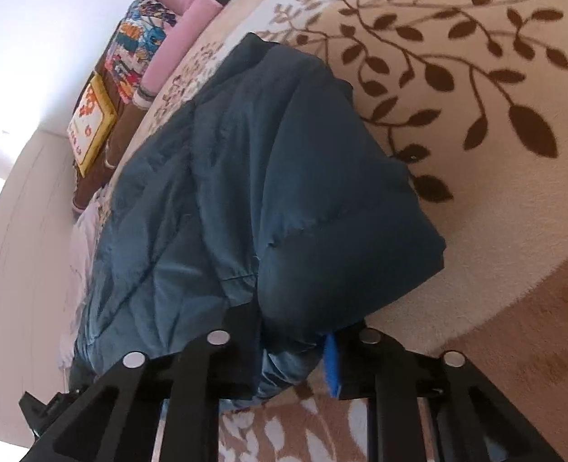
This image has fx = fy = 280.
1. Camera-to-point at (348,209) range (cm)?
9.8cm
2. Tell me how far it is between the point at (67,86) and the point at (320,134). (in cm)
164.2cm
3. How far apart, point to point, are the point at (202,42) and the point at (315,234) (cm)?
70.0cm
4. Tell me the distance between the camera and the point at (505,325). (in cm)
8.4cm
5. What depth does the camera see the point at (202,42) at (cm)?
57.0cm
